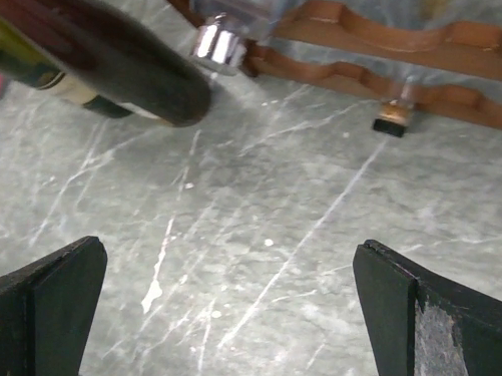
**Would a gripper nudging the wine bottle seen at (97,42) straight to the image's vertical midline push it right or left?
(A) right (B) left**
(A) right

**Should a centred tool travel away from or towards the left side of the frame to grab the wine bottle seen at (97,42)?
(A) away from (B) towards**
(B) towards

